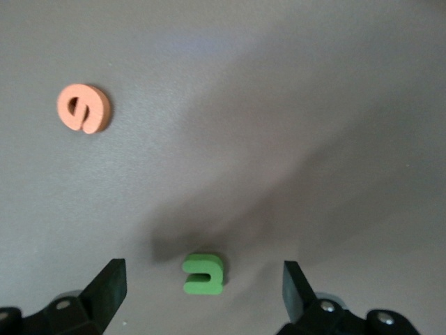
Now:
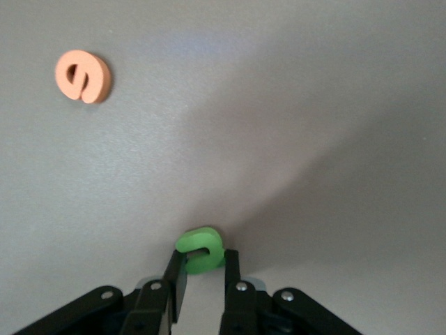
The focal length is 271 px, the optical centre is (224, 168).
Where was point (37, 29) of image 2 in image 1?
[39, 62]
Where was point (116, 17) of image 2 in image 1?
[115, 51]
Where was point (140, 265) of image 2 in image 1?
[140, 284]
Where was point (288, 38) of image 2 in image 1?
[280, 72]
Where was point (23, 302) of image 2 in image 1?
hidden
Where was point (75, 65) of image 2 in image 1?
[76, 98]
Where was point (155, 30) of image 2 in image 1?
[153, 63]
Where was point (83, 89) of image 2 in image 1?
[84, 120]
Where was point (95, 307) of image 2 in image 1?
on the gripper
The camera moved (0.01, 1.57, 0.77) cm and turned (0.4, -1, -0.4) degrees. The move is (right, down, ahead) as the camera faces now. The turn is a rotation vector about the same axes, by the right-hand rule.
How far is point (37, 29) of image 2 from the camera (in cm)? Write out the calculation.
Same point in image 1: (39, 62)
Lens distortion: small
With the camera's turn undone = (39, 62) rotated by (-0.4, 1, 0.4) degrees = (47, 64)
Parallax in y = 64 − 29 = 35 px
Pixels from centre = 64 − 168 = -104 px
Depth = (focal length × move down − pixels from centre × move ahead) / parallax = (271 × 1.57 − (-104) × 0.77) / 35 = (425.47 − (-80.08)) / 35 = 505.55 / 35 = 14.4 cm
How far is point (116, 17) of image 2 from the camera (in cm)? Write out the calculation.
Same point in image 1: (115, 51)
Lens distortion: small
With the camera's turn undone = (115, 51) rotated by (-0.4, 1, 0.4) degrees = (122, 53)
Parallax in y = 53 − 17 = 36 px
Pixels from centre = 53 − 168 = -115 px
Depth = (focal length × move down − pixels from centre × move ahead) / parallax = (271 × 1.57 − (-115) × 0.77) / 36 = (425.47 − (-88.55)) / 36 = 514.02 / 36 = 14.3 cm
